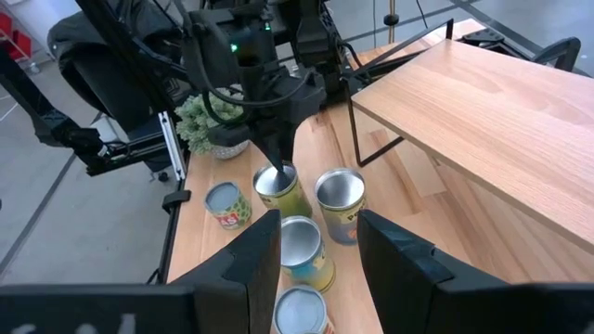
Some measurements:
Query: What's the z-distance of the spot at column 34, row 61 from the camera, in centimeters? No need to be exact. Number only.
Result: 445
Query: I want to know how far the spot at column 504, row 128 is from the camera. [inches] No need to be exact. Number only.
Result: 13
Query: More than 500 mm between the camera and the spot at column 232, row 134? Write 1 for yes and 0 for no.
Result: 0
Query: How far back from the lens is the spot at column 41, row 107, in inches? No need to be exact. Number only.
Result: 25
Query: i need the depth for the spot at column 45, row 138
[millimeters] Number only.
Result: 653
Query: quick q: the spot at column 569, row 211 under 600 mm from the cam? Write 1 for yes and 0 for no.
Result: 1
